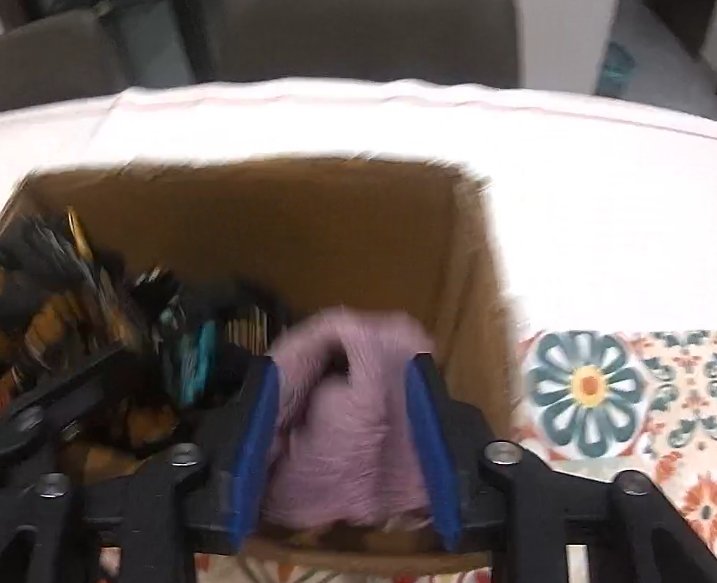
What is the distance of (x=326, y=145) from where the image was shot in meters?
0.42

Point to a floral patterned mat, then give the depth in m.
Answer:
(702, 405), 0.254 m

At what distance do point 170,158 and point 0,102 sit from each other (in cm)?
46.2

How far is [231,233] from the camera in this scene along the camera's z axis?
219 millimetres

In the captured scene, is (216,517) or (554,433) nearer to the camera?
(216,517)

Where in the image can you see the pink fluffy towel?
[350,434]

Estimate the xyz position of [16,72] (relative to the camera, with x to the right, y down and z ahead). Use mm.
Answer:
(-550, -338, 509)

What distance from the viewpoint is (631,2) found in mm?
2312

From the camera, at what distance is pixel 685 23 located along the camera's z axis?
1.88 metres

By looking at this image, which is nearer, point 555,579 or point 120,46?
point 555,579

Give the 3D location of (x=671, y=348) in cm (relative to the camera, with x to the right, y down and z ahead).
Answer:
(23.5, 4.8, 28.1)

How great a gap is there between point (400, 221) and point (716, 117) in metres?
2.34

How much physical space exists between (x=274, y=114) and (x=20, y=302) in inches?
14.43

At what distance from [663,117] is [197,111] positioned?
55.4 centimetres

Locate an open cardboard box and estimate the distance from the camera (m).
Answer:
(261, 214), 0.206 m

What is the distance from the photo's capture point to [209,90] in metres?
0.48

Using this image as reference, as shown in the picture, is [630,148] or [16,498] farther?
[630,148]

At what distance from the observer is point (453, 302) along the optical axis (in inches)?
8.32

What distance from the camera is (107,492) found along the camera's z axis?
0.07m

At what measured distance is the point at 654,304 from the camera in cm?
30.2
